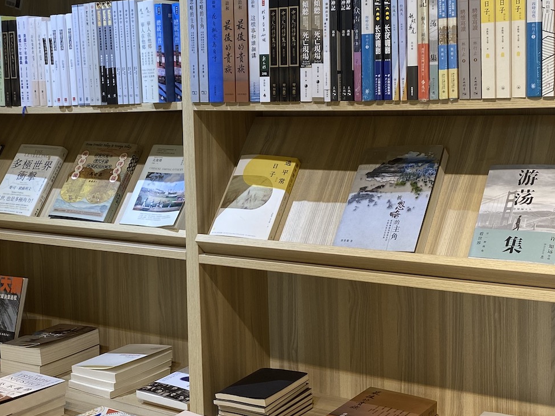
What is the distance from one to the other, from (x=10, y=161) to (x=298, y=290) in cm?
100

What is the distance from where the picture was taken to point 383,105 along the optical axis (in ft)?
5.83

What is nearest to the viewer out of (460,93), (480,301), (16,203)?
(460,93)

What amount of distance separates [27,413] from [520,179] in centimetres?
130

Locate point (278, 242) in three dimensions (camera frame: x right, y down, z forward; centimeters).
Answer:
(0, 8, 195)

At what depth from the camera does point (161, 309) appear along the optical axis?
8.29 feet

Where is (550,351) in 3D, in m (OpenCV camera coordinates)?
(0.60, 0.31, 1.96)

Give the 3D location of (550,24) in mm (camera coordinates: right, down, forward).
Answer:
(494, -334, 1598)

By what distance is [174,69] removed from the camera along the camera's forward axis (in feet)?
6.68

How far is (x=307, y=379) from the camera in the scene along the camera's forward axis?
2196 millimetres

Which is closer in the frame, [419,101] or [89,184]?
[419,101]

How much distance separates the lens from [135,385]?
7.78 ft

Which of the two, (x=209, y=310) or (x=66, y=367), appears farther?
(x=66, y=367)

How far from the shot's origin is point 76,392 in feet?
7.82

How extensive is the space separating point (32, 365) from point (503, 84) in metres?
1.53

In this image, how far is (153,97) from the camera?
2055mm

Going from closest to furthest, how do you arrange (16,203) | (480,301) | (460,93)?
(460,93)
(480,301)
(16,203)

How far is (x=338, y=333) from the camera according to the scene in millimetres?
2238

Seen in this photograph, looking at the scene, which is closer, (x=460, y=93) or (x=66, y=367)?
(x=460, y=93)

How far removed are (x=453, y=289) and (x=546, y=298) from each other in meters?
0.17

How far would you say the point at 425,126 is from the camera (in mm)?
2038

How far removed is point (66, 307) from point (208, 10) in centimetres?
121

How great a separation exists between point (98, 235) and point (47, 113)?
1.48ft
